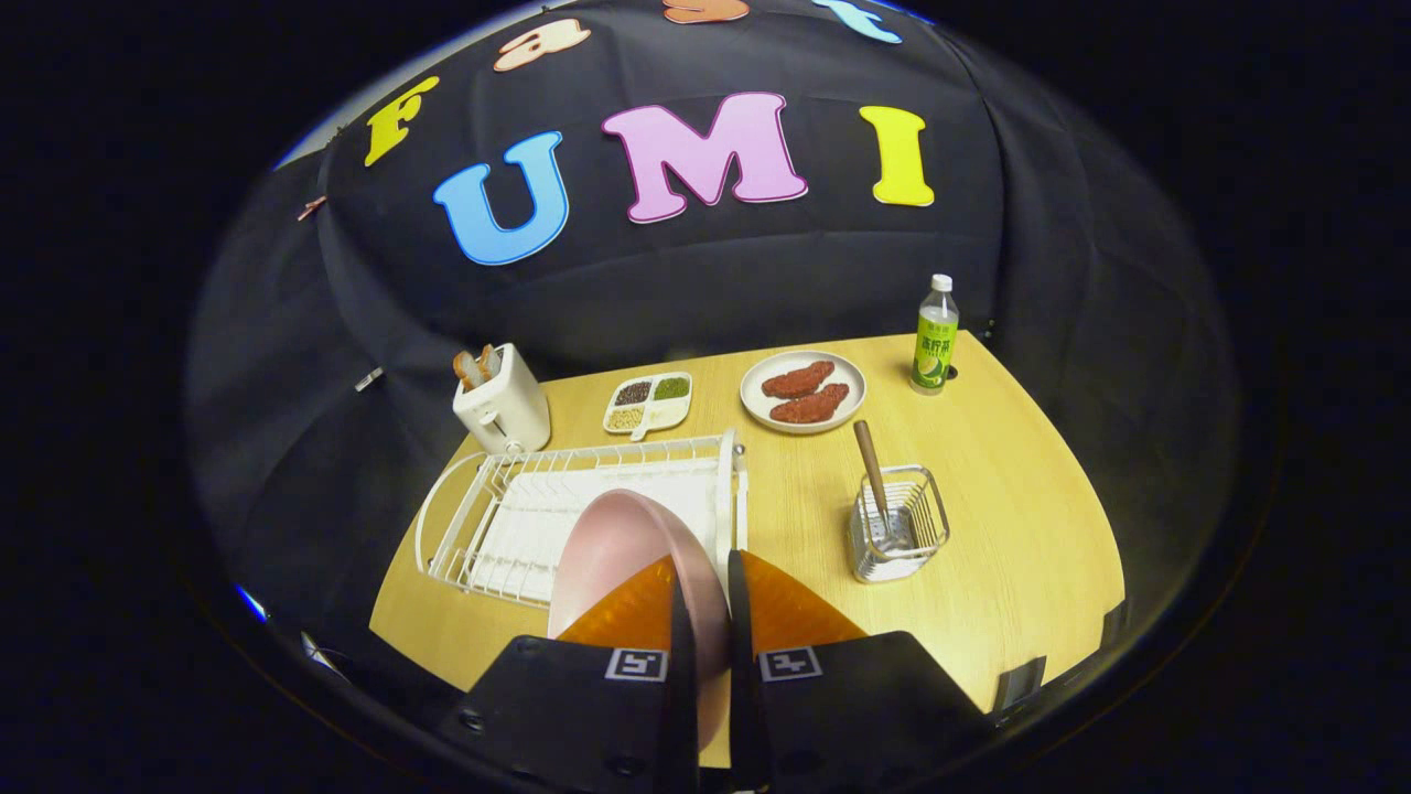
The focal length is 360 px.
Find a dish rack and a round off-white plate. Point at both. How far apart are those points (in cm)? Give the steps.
Dish rack: at (531, 492), depth ≈ 50.4 cm
Round off-white plate: at (796, 360), depth ≈ 62.3 cm
Offset across the image ≈ 49.9 cm
Depth offset = 62.3 − 50.4 = 11.9 cm
Straight-line distance = √(offset across the image² + depth offset²) = √(49.9² + 11.9²) = 51.3 cm
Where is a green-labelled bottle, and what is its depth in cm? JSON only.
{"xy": [938, 323], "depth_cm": 42.4}
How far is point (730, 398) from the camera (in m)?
0.605
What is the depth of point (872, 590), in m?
0.307
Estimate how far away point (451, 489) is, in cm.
54.4
